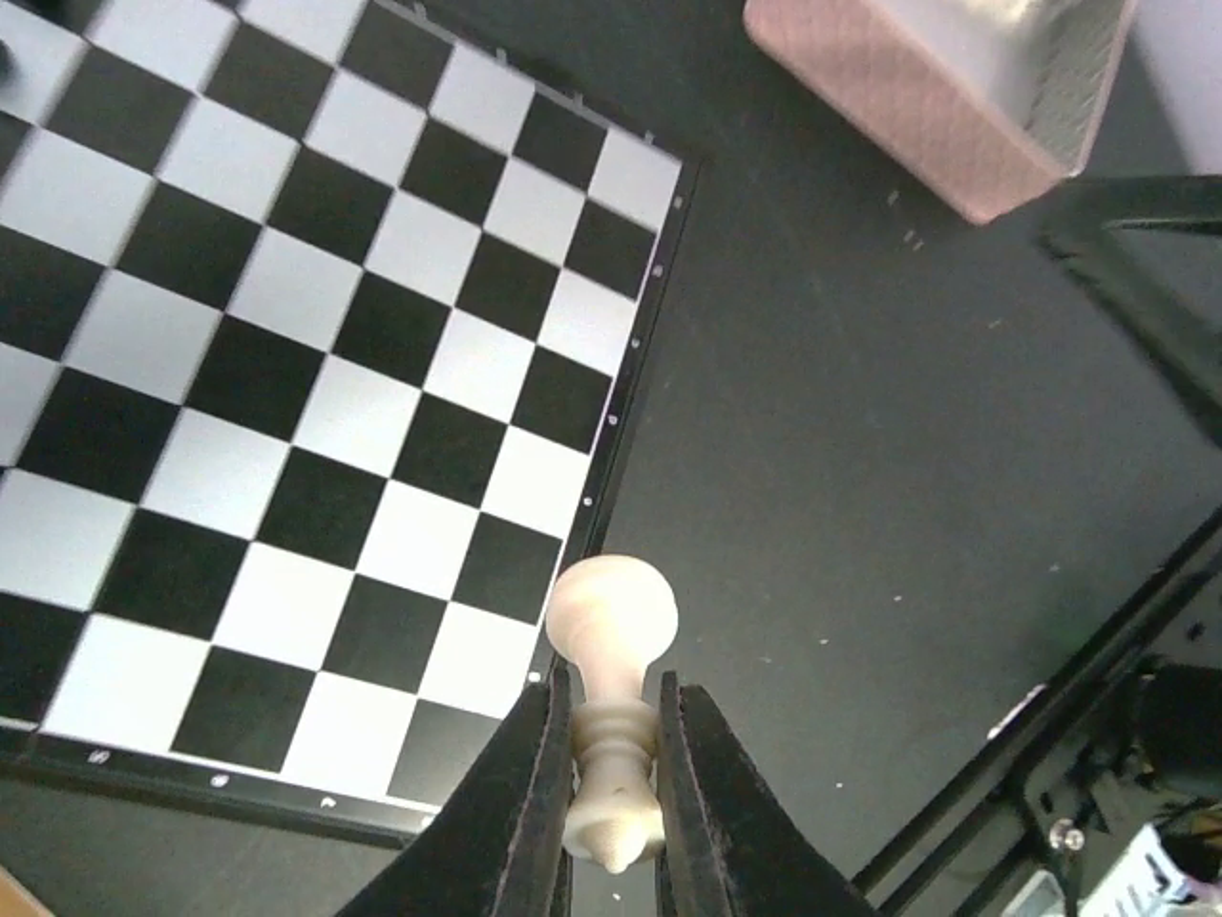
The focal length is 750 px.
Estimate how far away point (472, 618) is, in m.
0.25
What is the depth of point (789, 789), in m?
0.31
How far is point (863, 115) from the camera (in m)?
0.36
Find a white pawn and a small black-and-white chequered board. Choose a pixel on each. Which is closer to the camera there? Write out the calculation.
White pawn: at (613, 616), depth: about 10.3 cm
Small black-and-white chequered board: at (333, 272), depth: about 24.4 cm
Depths: 10.3 < 24.4
Closer: white pawn
